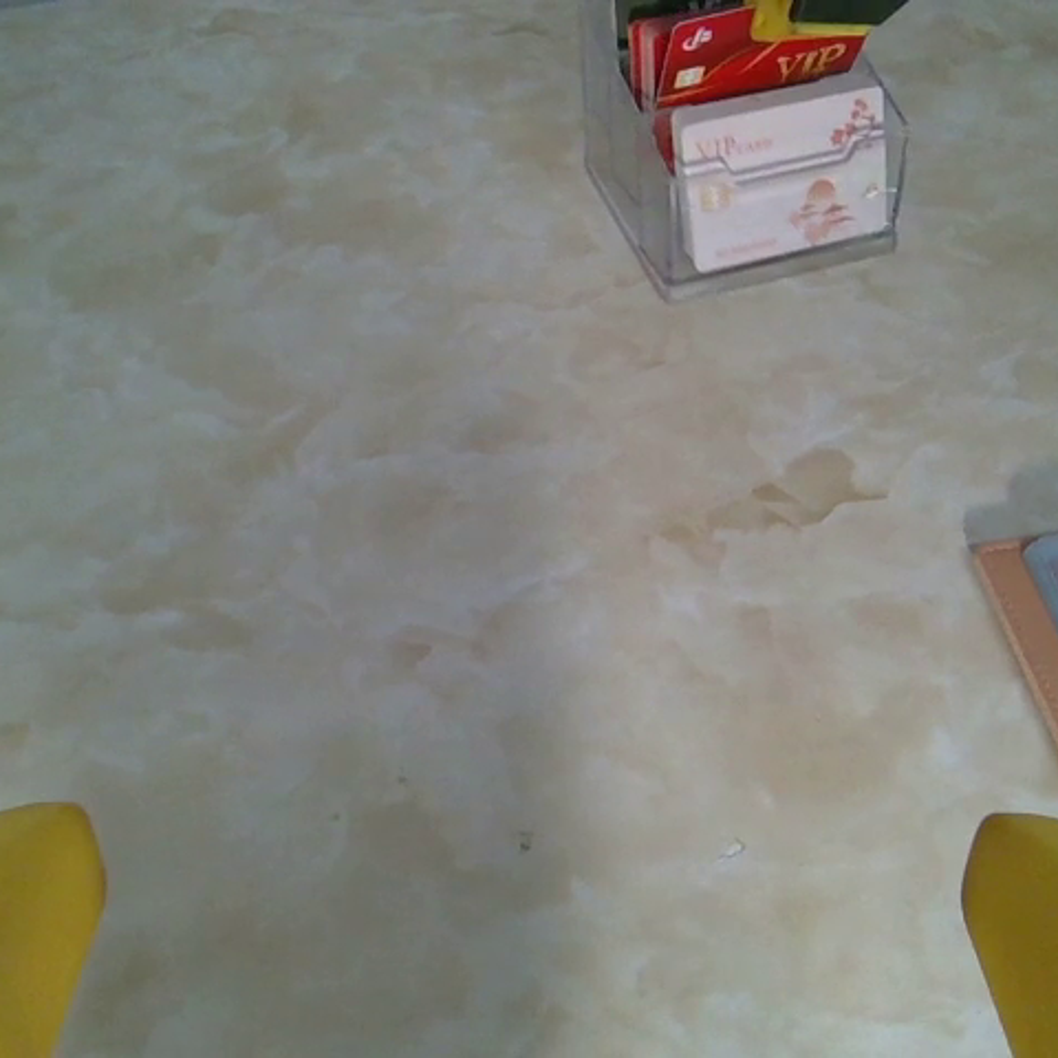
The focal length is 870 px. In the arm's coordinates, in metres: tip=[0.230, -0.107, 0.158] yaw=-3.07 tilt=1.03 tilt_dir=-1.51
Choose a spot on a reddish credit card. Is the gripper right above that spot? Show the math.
Reddish credit card: at (713, 60)
Spot straight below the gripper: (519, 989)
Offset right in the picture ≈ 0.068 m
Offset up in the picture ≈ 0.302 m
Picture right, in the arm's axes = (cos(yaw), sin(yaw)) = (cos(-3.07), sin(-3.07)) = (-0.997, -0.072)
Picture up, in the arm's axes = (-sin(yaw), cos(yaw)) = (0.072, -0.997)
Move = offset right × picture right + offset up × picture up = 0.068 × (-0.997, -0.072) + 0.302 × (0.072, -0.997) = (-0.046, -0.306) m
Target = tip + move = (0.230, -0.107) + (-0.046, -0.306) = (0.184, -0.413) m
Distance to move = √((-0.046)² + (-0.306)²) = 0.309 m
Lined up (within 0.02 m)? 0.309 ≥ 0.02, so no
